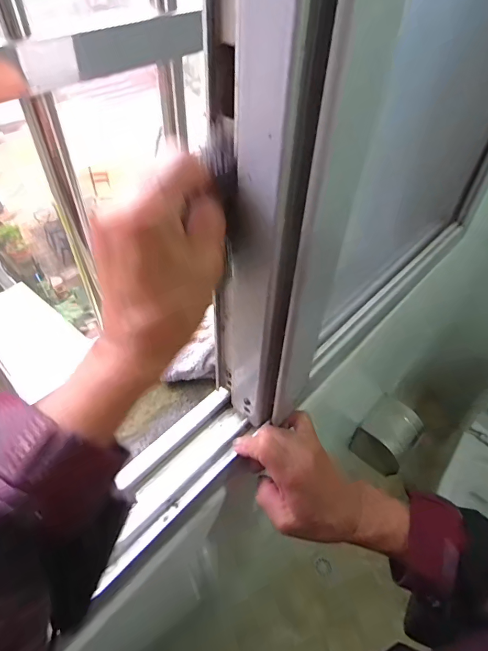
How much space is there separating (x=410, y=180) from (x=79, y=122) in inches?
15.90

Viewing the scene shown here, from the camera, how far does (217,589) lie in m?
1.48

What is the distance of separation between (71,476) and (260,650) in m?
1.62

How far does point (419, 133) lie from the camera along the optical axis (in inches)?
19.33

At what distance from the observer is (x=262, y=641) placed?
4.707ft

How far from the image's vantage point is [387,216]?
1.823 feet

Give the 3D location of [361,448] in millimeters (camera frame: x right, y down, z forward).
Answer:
(279, 291, 971)

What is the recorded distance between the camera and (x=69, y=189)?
0.31 metres

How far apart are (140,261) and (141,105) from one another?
256mm

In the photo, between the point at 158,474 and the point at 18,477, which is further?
the point at 158,474

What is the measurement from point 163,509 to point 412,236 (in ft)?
1.49

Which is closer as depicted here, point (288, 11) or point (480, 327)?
point (288, 11)

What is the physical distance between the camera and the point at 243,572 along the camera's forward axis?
151.0cm

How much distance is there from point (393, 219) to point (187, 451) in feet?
1.33

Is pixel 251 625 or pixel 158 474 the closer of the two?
pixel 158 474

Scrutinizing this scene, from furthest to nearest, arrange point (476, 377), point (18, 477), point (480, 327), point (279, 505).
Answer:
point (476, 377) > point (480, 327) > point (279, 505) > point (18, 477)

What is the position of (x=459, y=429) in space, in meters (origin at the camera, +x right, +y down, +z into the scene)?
(0.829, 0.398, 1.575)

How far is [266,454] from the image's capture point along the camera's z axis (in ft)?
1.12

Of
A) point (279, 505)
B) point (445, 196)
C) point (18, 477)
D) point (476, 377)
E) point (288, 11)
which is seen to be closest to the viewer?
point (288, 11)

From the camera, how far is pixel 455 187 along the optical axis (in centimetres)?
50.4

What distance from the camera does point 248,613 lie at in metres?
1.47

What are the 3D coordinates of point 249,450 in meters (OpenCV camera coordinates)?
(0.005, 0.108, 0.353)

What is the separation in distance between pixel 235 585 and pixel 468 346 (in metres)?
1.17
